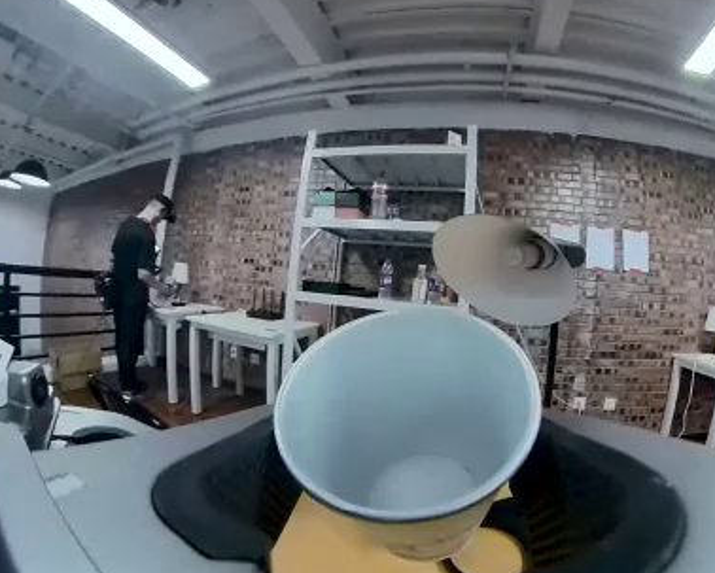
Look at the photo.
(1) If you stretched a string from the surface at 182,52 straight to the surface at 277,108, how long would it be?
[1] 3.46 m
[2] 1.02 m
[3] 1.88 m
Solution: [2]
(2) How far are the surface at 507,67 and the surface at 279,229 from each other?
[1] 4.22 m
[2] 1.02 m
[3] 0.50 m
[4] 2.08 m
Solution: [4]
(3) Work out how far the surface at 271,396 is from the camera's viewpoint.
[1] 1.73 m
[2] 3.67 m
Solution: [1]
